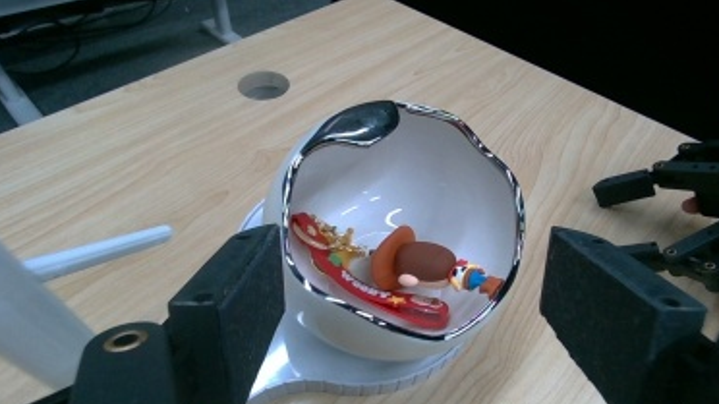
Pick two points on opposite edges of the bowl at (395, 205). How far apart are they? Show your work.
Physical span ~ 12.2 cm
Edge pixels: (365, 103), (429, 353)
Apparent span = sqrt((429 - 365)**2 + (353 - 103)**2) = 258 px
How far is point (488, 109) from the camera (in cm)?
41.5
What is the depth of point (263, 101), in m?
0.395
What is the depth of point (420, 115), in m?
0.231
